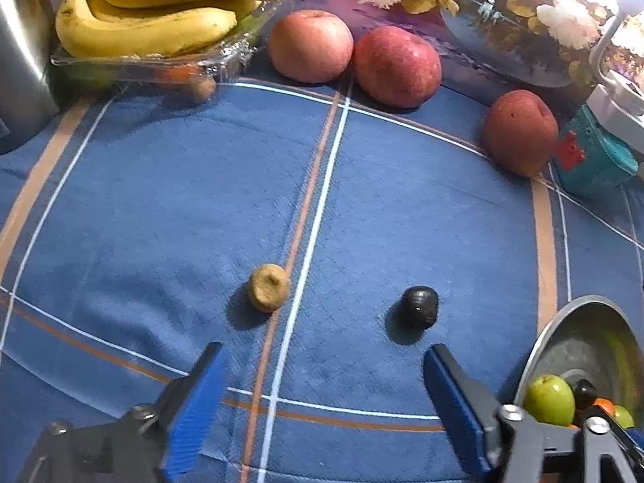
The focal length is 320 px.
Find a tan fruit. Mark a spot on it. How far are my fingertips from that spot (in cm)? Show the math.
Where the fingertips would meet: at (322, 343), depth ≈ 13.1 cm
Tan fruit: at (269, 288), depth ≈ 17.2 cm
Ahead = object depth - fingertip depth = 17.2 - 13.1 = 4.1 cm
Right of the fingertips ≈ -2.8 cm
Down from the fingertips ≈ -1.9 cm
Total distance = sqrt(ahead^2 + right^2 + down^2) = sqrt(4.1^2 + (-2.8)^2 + (-1.9)^2) = 5.3 cm
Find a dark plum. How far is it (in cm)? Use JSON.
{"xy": [419, 306], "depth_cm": 18.4}
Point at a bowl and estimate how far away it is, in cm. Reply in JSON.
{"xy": [582, 347], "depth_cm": 21.8}
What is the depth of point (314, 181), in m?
0.221
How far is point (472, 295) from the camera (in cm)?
21.4
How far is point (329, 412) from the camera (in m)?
0.173
